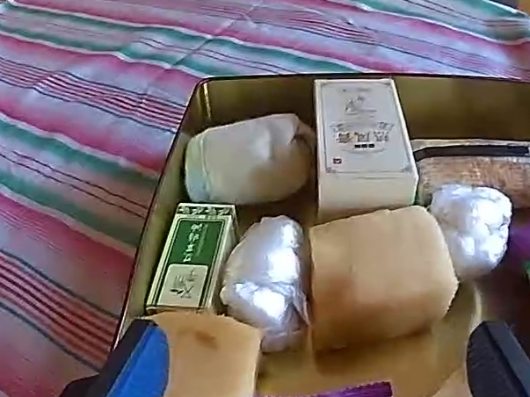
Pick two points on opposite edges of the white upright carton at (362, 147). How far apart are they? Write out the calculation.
True size ≈ 5.1 cm
Edges: (316, 149), (410, 146)
Apparent size = √((410 − 316)² + (149 − 146)²) = 94 px
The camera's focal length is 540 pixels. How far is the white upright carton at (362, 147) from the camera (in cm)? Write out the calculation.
Distance = focal length × true size / apparent size = 540 × 5.1 / 94 = 29.3 cm
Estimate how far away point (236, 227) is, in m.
0.286
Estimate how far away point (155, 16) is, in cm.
52.6
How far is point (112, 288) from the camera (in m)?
0.279
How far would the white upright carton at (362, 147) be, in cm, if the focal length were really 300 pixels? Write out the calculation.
Distance = focal length × true size / apparent size = 300 × 5.1 / 94 = 16.3 cm
